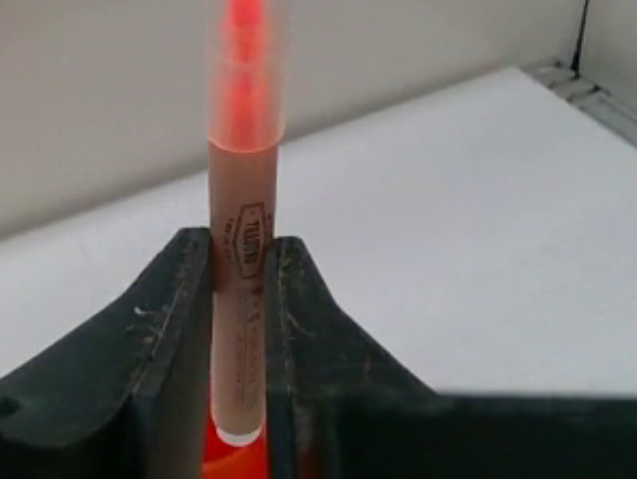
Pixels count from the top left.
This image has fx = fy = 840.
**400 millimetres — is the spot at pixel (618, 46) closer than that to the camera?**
no

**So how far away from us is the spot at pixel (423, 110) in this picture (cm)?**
~89.6 centimetres

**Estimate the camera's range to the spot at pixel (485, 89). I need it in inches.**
~36.5 inches

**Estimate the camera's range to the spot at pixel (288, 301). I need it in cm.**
~10.9 centimetres

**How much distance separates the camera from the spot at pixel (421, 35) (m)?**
~0.859 metres

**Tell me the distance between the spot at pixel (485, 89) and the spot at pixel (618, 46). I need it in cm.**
~16.7 centimetres

